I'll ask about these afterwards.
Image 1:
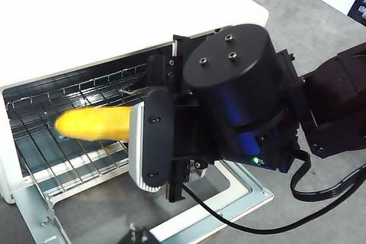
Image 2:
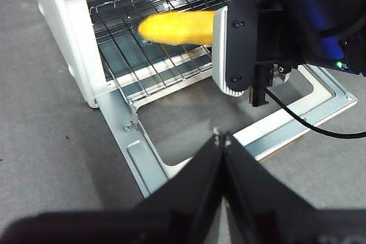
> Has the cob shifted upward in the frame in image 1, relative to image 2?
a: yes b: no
b
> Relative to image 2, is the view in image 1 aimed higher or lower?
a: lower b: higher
b
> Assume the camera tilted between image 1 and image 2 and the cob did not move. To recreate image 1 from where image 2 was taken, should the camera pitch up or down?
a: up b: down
a
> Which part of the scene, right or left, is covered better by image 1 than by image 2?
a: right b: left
a
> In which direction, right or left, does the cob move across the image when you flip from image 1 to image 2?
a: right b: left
a
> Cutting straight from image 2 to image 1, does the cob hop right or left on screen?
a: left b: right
a
